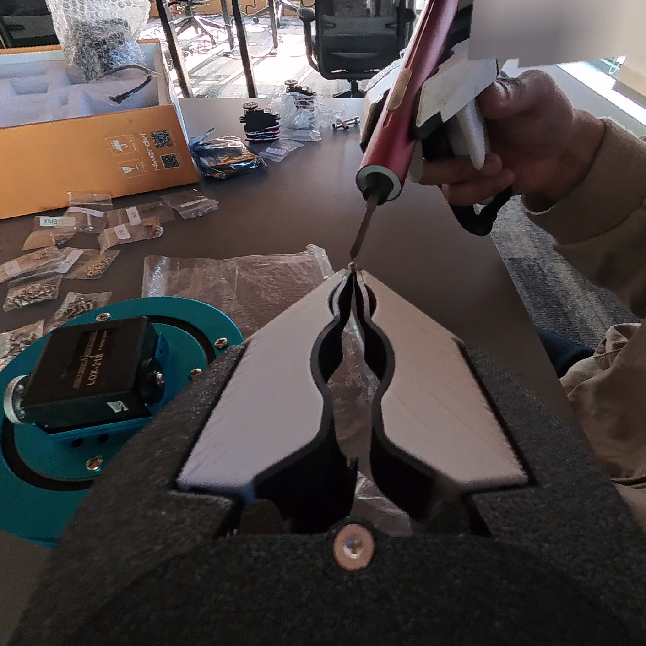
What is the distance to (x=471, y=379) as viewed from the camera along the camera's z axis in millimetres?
82

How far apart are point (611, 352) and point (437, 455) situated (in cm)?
39.3

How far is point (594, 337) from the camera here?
1179 millimetres

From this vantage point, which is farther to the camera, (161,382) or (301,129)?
(301,129)

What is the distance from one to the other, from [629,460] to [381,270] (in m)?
0.234

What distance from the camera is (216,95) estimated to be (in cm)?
290.7

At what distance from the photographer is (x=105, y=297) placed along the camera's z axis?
1.078 feet

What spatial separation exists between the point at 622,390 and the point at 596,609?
11.24 inches

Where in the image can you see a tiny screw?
(352, 264)

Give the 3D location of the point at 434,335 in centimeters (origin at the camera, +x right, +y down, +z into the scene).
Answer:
(3.1, 0.3, 9.6)

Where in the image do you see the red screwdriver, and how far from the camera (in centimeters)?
(400, 111), 15.4 centimeters

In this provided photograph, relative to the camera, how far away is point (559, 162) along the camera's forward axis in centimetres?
26.0

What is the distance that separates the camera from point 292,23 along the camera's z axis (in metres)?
4.418

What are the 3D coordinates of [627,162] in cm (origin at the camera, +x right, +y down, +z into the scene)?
(23.5, -12.4, 25.5)

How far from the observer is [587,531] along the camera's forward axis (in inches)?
2.15

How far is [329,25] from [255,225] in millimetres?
2072

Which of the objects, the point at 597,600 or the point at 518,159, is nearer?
the point at 597,600

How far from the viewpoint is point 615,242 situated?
0.281 meters

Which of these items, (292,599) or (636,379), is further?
(636,379)
